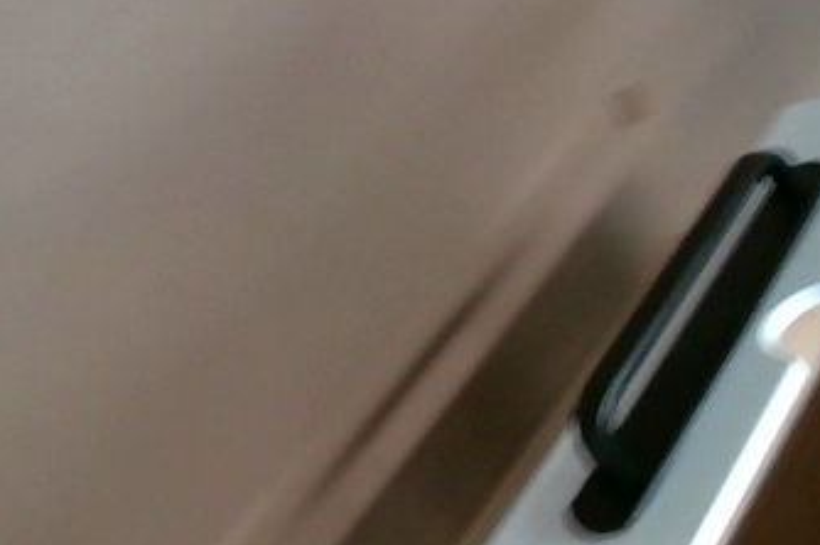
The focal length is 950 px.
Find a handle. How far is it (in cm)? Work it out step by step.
Position in the image: (696, 340)
Opposite edges: (641, 305), (727, 357)
Size in the image = sqrt((727 - 641)**2 + (357 - 305)**2) = 100 px
Actual size ~ 3.7 cm
Depth = focal length * actual size / size in the image = 950 * 3.7 / 100 = 35.1 cm
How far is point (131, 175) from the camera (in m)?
0.395
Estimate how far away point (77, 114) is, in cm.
38.4
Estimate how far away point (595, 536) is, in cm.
32.0
